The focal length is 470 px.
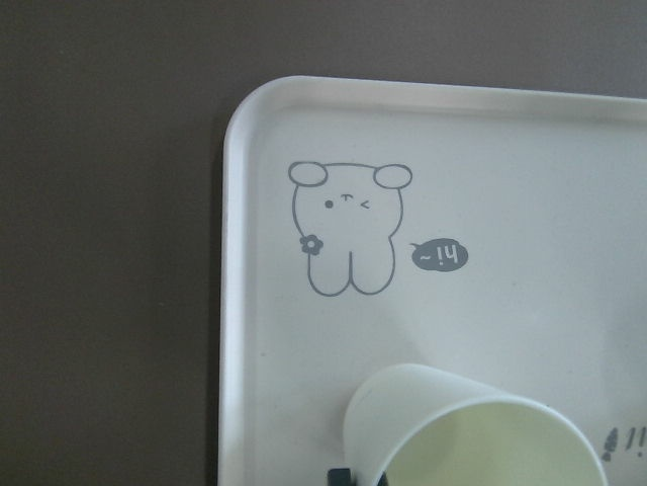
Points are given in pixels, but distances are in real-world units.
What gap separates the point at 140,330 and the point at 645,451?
0.259 m

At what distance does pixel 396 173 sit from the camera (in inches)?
9.03

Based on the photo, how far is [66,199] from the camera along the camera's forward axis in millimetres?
207

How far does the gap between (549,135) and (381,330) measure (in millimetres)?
133

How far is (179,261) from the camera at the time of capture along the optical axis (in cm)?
21.3

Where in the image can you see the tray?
(485,203)

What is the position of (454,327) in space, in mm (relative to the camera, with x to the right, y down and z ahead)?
(64, 40, 230)

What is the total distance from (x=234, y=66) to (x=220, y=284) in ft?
0.336

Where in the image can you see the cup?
[475,430]

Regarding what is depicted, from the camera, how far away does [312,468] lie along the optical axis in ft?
0.710

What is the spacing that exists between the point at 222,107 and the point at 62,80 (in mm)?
71

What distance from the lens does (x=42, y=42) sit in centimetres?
20.9

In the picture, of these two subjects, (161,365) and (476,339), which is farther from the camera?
(476,339)

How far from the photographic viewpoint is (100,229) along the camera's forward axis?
0.209m

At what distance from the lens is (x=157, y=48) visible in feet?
0.711

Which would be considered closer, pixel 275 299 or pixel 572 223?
pixel 275 299

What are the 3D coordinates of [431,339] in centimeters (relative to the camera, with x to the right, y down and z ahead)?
(5.2, 4.5, 22.8)

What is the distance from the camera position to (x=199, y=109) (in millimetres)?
218
